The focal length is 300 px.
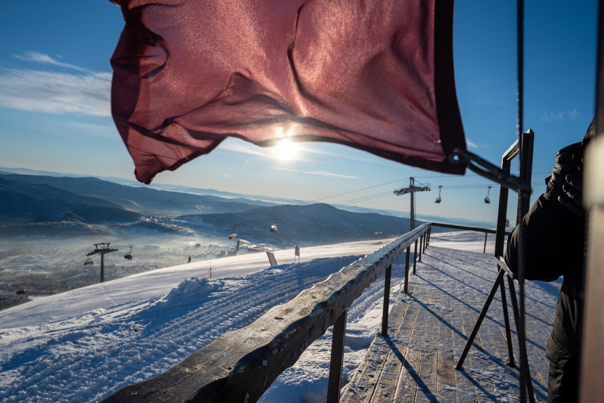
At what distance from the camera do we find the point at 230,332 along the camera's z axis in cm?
126

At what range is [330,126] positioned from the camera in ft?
4.64

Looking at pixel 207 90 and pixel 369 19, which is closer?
pixel 369 19

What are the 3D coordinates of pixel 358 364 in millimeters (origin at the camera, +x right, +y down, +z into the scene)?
(682, 1983, 3629)

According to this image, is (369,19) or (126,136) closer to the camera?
(369,19)

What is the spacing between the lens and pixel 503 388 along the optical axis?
9.11 ft

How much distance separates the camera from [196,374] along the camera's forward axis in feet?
3.12

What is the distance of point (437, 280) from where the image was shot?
21.6 ft

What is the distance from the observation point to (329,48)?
4.26ft

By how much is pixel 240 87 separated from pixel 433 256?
9680 millimetres

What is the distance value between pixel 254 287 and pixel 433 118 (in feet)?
32.8

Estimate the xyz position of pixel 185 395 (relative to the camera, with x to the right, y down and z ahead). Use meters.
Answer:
(-0.33, 0.55, 0.85)

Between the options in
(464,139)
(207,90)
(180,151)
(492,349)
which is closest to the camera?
(464,139)

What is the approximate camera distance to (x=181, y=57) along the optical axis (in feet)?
5.32

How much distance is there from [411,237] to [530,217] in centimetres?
313

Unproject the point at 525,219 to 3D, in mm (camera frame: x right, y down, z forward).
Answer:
(1327, 105, 1774)

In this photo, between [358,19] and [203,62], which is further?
[203,62]

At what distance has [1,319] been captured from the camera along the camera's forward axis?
12.5m

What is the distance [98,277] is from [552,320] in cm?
6442

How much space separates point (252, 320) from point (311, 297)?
598cm

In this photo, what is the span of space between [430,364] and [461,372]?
0.97 feet

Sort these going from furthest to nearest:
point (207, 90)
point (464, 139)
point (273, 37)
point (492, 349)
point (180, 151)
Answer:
point (492, 349) > point (180, 151) > point (207, 90) > point (273, 37) > point (464, 139)

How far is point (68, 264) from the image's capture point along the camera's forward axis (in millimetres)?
69750
